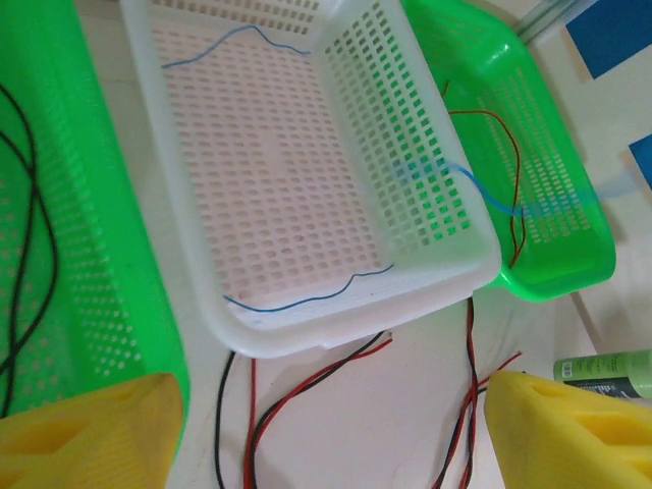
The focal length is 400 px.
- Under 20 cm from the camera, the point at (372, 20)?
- No
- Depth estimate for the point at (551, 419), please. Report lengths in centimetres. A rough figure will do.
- About 7 cm
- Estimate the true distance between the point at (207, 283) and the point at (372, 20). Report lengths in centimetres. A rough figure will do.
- About 34 cm
